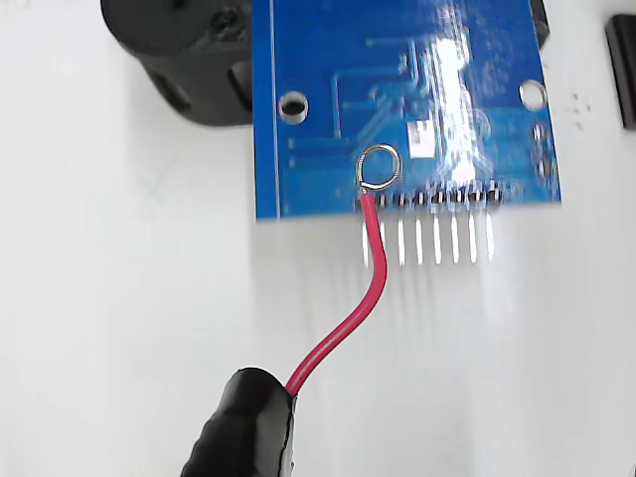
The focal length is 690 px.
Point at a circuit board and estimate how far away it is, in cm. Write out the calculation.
Position in the image: (435, 79)
Edge pixels: (254, 109), (546, 100)
Size in pixels = √((546 - 254)² + (109 - 100)²) = 292 px
Actual size ≈ 8.6 cm
Depth = focal length · actual size / size in pixels = 690 · 8.6 / 292 = 20.3 cm
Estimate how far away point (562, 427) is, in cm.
25.4
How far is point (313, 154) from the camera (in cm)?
19.1
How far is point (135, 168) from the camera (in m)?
0.278
